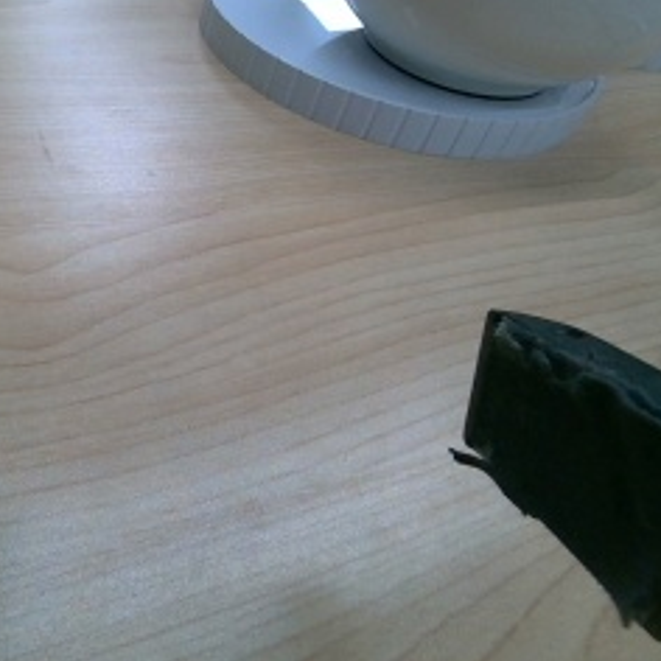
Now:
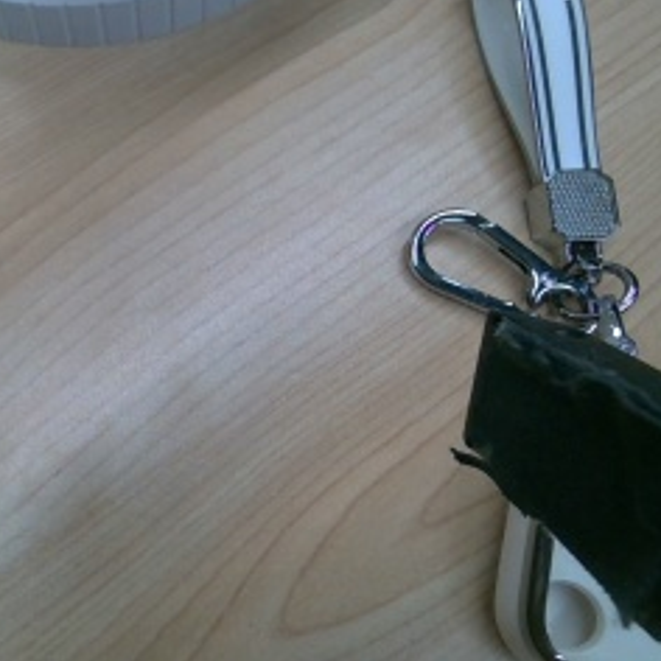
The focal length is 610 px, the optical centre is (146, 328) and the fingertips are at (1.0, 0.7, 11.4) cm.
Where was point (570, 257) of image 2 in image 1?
out of view
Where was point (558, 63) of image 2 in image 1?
out of view
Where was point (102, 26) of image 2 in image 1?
[370, 120]
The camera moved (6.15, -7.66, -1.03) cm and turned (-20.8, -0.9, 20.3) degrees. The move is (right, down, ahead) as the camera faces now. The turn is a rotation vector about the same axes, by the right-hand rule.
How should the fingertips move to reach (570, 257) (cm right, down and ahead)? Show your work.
In image 1: out of view, so can't triangulate
Depth by eye ≈ 14.7 cm
Right of the camera = (x - centre x) × depth / focal length = (570 - 146) × 14.7 / 610 = 10.2 cm
Down from the camera = (y - centre y) × depth / focal length = (257 - 328) × 14.7 / 610 = -1.7 cm
Offset = (right, down, depth) - fingertips = (10.2, -1.7, 14.7) - (1.0, 0.7, 11.4) = (9.2, -2.4, 3.3) cm
Is that point where the fingertips would close? no
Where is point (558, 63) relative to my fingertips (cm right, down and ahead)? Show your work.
In image 1: out of view, so can't triangulate
Depth by eye ≈ 15.2 cm
Right of the camera ≈ 10.4 cm
Down from the camera ≈ -6.7 cm
Offset = (right, down, depth) - fingertips = (10.4, -6.7, 15.2) - (1.0, 0.7, 11.4) = (9.4, -7.4, 3.8) cm
Is that point where the fingertips would close? no
